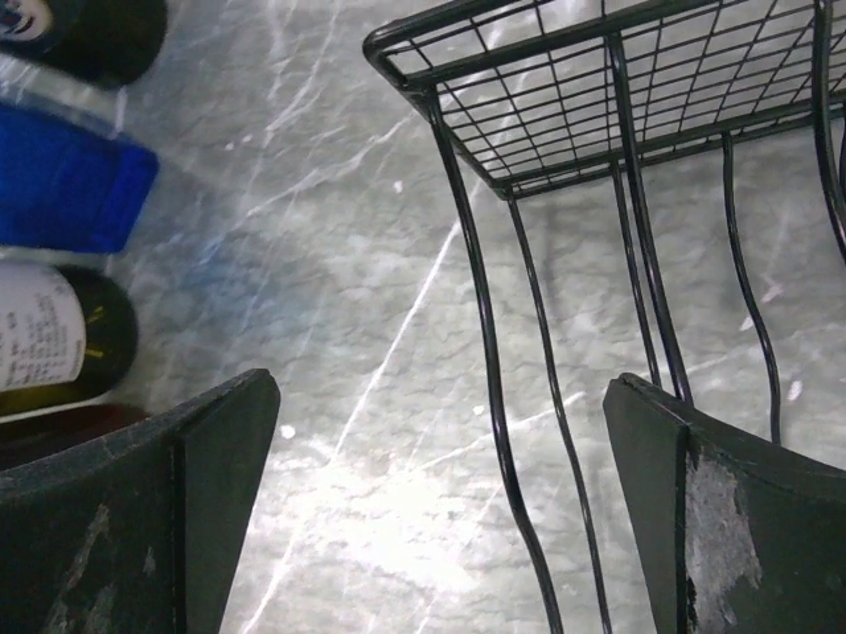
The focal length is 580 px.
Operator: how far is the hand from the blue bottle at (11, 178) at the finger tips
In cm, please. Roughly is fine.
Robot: 21 cm
